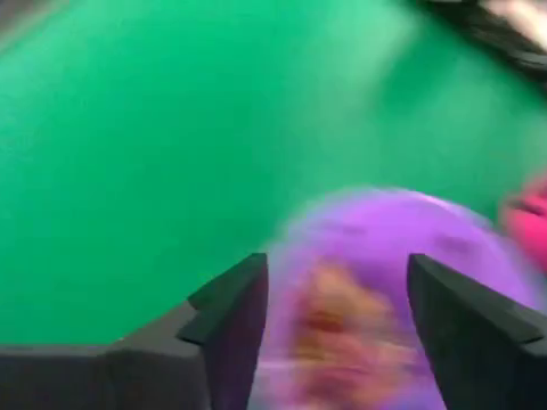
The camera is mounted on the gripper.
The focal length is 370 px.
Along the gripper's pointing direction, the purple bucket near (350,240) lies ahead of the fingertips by 15cm.
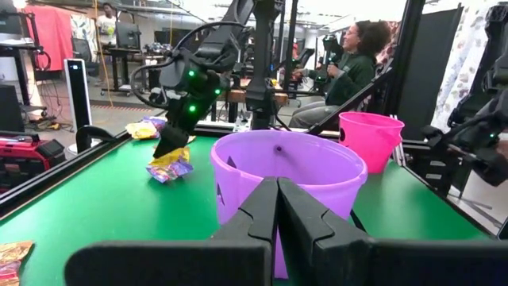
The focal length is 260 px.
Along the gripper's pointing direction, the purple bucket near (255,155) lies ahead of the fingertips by 25cm.
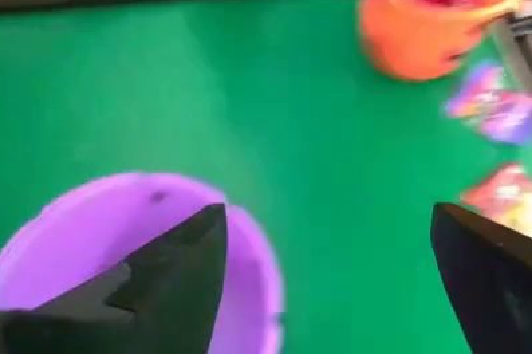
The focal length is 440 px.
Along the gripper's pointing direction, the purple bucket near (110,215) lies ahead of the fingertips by 18cm.
